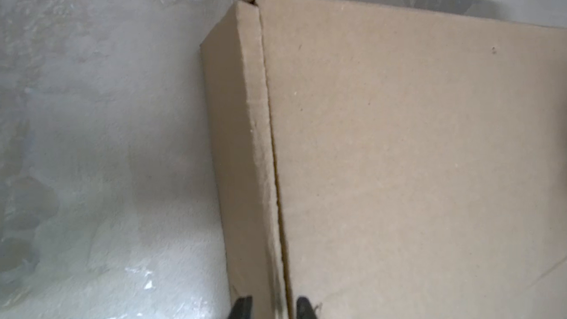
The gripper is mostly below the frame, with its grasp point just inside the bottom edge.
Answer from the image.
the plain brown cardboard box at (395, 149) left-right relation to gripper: right
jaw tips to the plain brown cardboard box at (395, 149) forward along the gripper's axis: 5 centimeters
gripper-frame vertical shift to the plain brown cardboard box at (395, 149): 3 centimeters up
